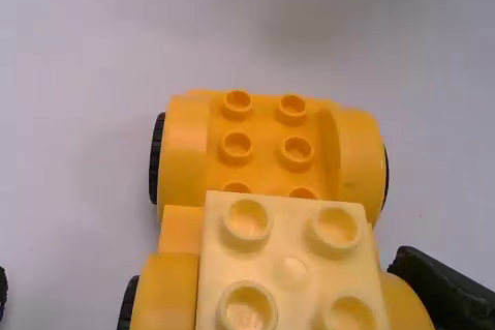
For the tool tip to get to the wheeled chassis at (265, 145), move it 0.020 m right, 0.019 m up and 0.027 m forward.
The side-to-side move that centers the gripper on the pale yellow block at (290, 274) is 0.017 m right.
